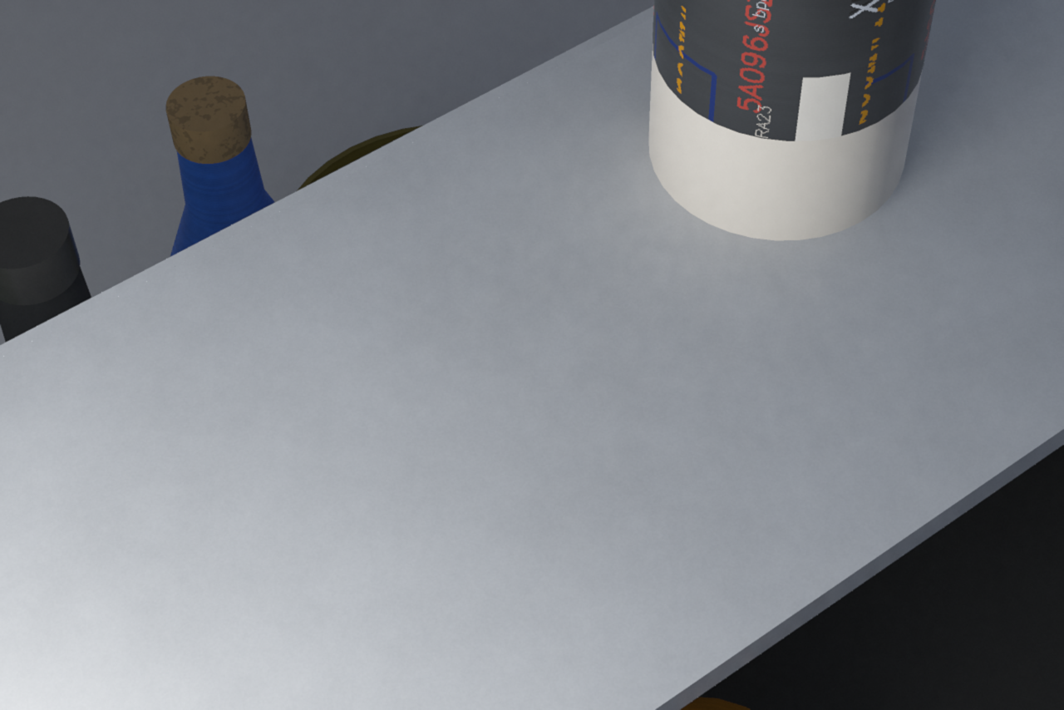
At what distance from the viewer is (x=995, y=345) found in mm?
524

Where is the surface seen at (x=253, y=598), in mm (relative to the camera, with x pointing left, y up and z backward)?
(69, -60, -478)

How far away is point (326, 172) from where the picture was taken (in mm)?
952

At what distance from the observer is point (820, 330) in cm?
52.8

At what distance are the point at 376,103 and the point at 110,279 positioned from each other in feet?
0.590

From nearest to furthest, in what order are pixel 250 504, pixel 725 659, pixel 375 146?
pixel 725 659 < pixel 250 504 < pixel 375 146

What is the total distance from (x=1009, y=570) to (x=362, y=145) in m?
0.463

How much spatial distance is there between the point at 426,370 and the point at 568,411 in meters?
0.041

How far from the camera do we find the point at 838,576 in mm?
479

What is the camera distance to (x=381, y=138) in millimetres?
963

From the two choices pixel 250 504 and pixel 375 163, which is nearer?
pixel 250 504

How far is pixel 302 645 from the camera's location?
18.48 inches

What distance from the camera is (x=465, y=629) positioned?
0.471 m

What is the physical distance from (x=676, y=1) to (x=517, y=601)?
0.162m

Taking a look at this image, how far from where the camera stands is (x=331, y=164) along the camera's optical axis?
95.3cm

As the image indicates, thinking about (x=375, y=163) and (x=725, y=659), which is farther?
(x=375, y=163)

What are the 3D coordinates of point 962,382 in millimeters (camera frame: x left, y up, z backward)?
(-115, -7, -516)

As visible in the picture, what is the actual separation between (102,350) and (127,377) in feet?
0.042

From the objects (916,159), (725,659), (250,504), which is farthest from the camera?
(916,159)

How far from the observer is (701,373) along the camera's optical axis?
20.46 inches

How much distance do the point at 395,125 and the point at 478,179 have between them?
484mm

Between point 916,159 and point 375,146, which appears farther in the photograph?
point 375,146

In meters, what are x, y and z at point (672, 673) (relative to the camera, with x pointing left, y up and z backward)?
(-0.034, -0.077, -0.463)
